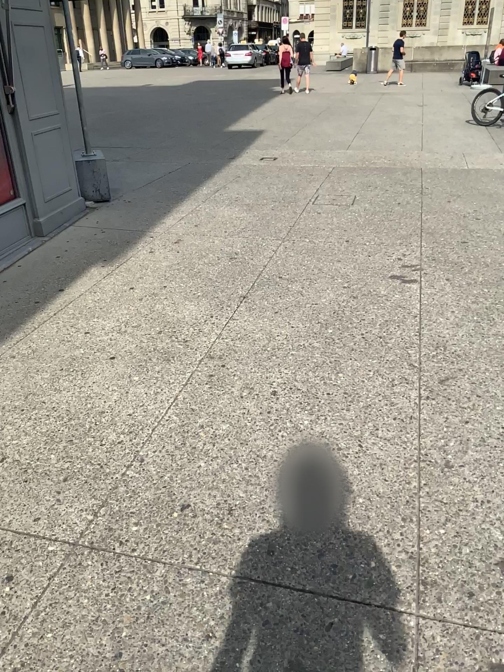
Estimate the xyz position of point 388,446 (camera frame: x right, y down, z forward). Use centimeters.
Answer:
(57, 49, 230)

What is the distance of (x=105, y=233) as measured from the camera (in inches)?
196

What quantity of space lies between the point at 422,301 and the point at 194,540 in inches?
88.7

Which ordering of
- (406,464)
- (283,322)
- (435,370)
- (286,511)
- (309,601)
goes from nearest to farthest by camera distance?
(309,601) → (286,511) → (406,464) → (435,370) → (283,322)

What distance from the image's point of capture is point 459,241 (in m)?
4.45

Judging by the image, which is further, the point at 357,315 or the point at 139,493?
the point at 357,315

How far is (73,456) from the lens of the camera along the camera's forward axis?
90.8 inches

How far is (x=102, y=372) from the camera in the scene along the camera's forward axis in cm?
290

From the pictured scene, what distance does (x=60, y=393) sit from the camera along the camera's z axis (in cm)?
274

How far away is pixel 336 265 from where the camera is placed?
4.12 metres

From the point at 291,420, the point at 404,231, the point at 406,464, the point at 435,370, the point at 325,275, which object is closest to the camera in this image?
the point at 406,464

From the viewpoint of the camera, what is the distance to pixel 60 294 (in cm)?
386

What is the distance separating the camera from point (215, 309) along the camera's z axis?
11.6 ft

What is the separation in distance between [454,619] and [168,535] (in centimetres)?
93

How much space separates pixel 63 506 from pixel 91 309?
1762 millimetres

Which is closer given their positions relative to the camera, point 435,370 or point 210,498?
point 210,498

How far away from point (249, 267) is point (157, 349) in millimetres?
1277

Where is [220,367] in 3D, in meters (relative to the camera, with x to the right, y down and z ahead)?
(-0.16, 0.20, 2.91)

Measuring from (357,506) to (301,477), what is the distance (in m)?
0.25

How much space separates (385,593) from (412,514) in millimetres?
349

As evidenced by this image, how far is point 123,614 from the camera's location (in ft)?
5.44

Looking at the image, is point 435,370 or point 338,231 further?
point 338,231

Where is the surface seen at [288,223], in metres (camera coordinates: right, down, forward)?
(0.34, -0.94, 4.97)
